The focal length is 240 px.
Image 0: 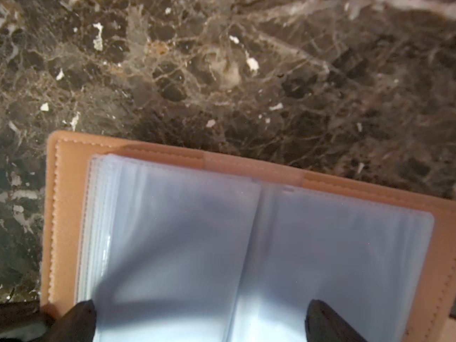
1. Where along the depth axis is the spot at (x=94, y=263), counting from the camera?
9.0 cm.
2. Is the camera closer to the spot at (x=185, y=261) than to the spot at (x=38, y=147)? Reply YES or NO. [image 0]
YES.
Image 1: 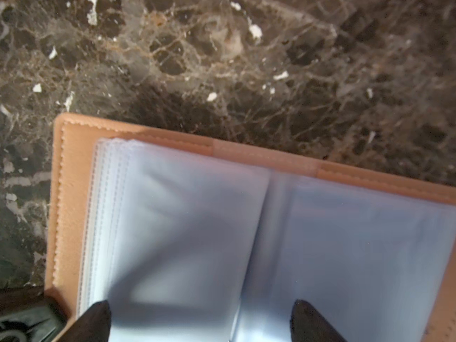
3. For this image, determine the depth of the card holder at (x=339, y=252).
8.8 cm.
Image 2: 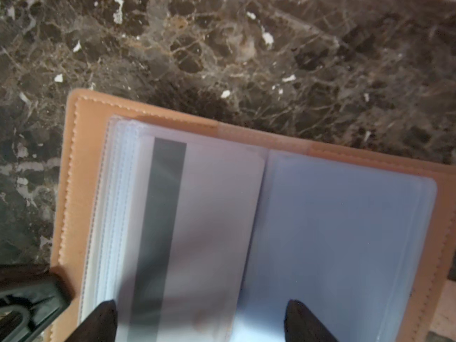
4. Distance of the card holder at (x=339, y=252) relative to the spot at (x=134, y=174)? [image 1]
7.6 cm.
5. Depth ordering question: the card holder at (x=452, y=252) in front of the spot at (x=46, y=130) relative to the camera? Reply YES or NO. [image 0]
YES.
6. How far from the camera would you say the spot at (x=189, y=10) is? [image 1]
10.3 cm.
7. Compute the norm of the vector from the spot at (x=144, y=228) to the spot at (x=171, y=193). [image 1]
1.6 cm.
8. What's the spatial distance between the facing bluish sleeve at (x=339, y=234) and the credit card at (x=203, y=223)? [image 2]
5.6 cm.
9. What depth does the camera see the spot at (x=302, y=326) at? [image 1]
8.6 cm.
